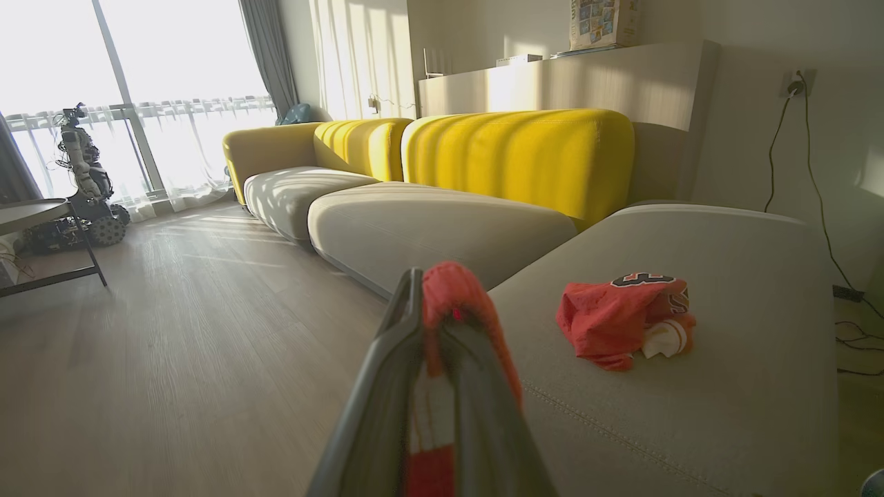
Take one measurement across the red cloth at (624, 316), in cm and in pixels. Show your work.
True size ≈ 12.1 cm
Opposite edges: (619, 278), (632, 363)
Size in the image = √((632 - 619)² + (363 - 278)²) = 86 px
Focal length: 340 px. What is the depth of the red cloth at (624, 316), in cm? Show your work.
Distance from the camera = focal length · true size / size in the image = 340 · 12.1 / 86 = 47.8 cm
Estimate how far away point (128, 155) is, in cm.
283.3
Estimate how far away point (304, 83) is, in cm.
336.4
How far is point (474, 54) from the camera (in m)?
2.12
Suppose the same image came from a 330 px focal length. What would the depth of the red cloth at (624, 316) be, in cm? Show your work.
Distance from the camera = focal length · true size / size in the image = 330 · 12.1 / 86 = 46.4 cm
